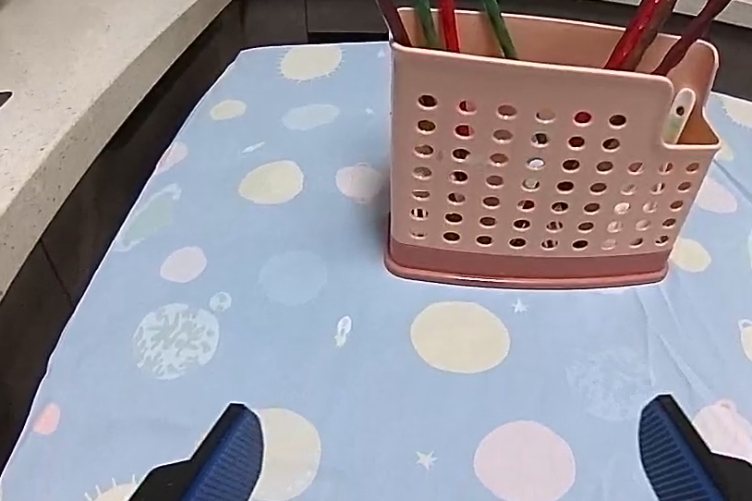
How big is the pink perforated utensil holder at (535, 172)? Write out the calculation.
Physical span ≈ 15.8 cm
Edge pixels: (551, 286), (557, 19)
Apparent span = √((557 - 551)² + (286 - 19)²) = 267 px
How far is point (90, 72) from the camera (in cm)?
40.3
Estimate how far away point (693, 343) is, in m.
0.316
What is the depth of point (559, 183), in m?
0.292
